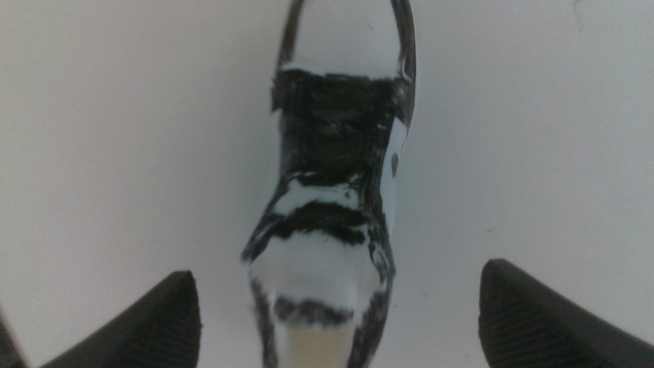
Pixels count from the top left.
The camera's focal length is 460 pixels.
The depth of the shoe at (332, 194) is 6 inches.
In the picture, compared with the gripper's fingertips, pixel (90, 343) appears lower.
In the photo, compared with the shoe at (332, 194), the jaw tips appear lower.
